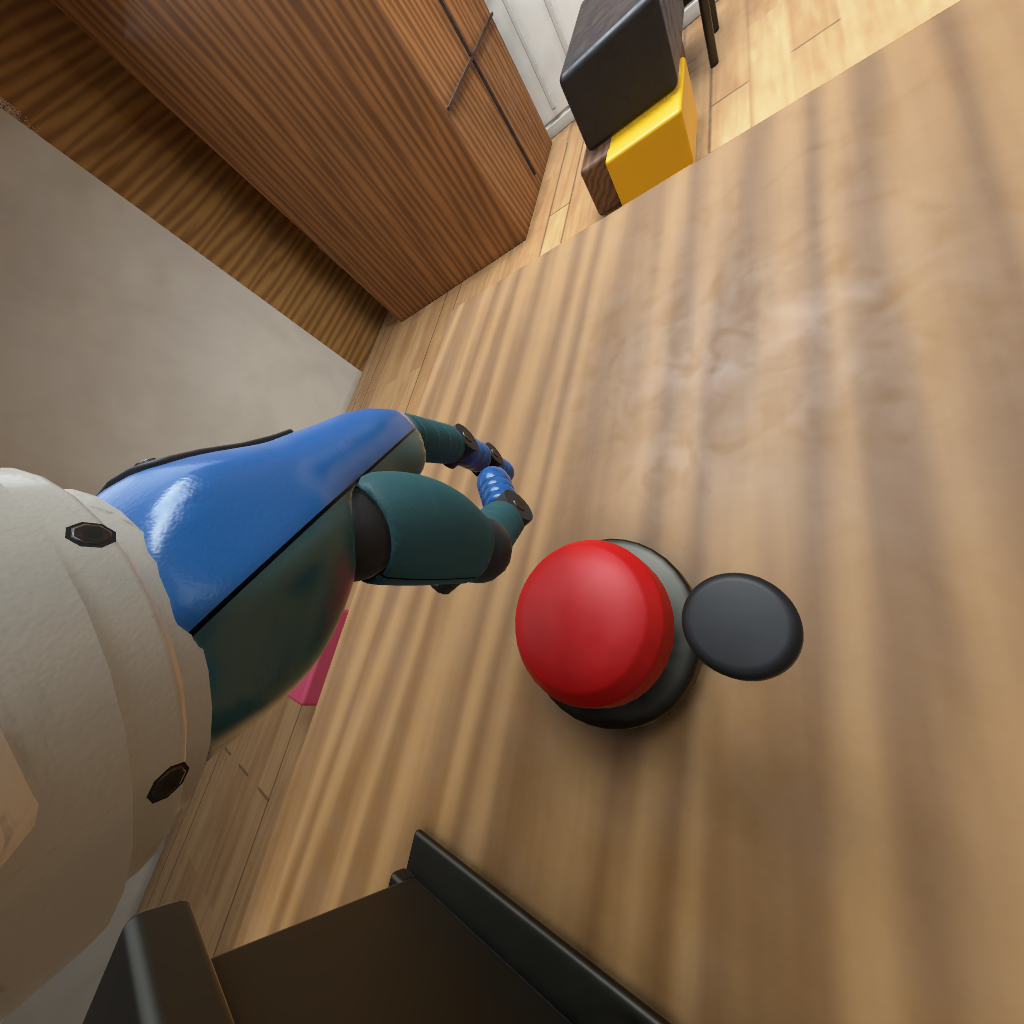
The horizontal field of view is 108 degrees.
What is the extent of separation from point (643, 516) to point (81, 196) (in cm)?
332.3

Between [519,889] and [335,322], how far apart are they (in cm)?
353.7

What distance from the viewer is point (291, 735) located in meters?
1.681

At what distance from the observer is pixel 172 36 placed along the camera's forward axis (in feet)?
5.439

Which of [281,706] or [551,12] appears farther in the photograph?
[551,12]

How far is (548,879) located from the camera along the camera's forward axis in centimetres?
19.7

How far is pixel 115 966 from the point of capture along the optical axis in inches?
5.33

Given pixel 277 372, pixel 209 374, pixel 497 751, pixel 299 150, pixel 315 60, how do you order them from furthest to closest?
pixel 277 372 → pixel 209 374 → pixel 299 150 → pixel 315 60 → pixel 497 751

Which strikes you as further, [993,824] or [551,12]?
[551,12]

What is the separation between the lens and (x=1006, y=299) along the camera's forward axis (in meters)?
0.175

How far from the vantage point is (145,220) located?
6.919 feet

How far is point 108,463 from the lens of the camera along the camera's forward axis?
1937mm

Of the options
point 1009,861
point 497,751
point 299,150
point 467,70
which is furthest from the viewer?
point 299,150

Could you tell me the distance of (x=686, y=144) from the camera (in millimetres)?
1425

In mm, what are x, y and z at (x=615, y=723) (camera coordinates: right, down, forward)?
(55, 112, 194)

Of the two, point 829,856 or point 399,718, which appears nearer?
point 829,856

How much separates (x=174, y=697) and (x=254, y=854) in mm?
2267

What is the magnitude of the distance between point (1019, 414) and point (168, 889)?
316.1 centimetres

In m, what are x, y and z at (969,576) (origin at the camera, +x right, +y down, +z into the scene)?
(0.185, 0.026, 0.148)

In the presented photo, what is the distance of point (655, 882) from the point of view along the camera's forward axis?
0.559 ft

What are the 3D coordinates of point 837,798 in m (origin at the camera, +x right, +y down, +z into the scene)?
(0.130, 0.115, 0.147)

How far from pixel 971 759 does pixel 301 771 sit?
46.5cm

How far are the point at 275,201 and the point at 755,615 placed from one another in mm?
3275
